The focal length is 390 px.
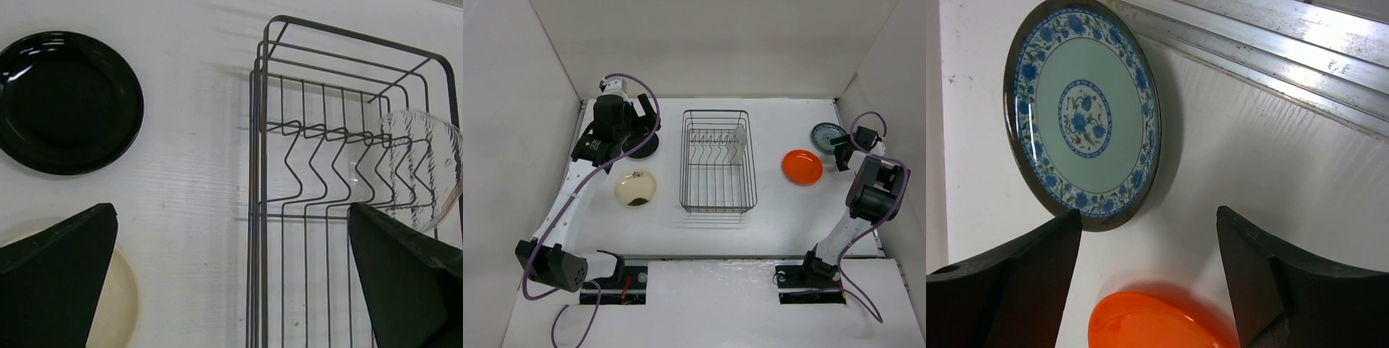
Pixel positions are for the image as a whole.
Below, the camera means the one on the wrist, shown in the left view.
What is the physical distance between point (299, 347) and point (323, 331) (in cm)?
3.6

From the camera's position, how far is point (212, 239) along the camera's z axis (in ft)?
1.450

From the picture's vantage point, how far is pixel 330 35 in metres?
0.547

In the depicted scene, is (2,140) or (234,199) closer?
(2,140)

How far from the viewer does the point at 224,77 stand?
0.479 m

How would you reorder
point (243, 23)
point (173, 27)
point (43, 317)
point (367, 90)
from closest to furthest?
1. point (43, 317)
2. point (173, 27)
3. point (243, 23)
4. point (367, 90)

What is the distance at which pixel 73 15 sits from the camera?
1.407ft

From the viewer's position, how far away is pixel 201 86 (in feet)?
1.532

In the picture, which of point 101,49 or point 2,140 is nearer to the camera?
point 2,140

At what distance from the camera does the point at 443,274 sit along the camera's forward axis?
0.254 feet

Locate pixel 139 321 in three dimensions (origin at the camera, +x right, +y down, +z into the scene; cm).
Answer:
(-9.2, 14.9, 40.2)

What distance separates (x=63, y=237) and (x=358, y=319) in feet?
1.512

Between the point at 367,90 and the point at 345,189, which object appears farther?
the point at 367,90

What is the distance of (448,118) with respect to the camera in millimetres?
602

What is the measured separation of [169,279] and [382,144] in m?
0.337

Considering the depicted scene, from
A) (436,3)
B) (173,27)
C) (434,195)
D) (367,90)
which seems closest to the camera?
(434,195)

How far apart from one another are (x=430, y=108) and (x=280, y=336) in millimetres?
408

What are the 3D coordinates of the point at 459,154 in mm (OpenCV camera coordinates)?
(241, -21, 404)

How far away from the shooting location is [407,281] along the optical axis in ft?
0.305

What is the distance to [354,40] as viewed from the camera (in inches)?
22.07

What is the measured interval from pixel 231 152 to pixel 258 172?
4.0 centimetres

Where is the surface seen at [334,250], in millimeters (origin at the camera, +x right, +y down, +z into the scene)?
(131, 97, 493)

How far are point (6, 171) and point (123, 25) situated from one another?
20.1cm
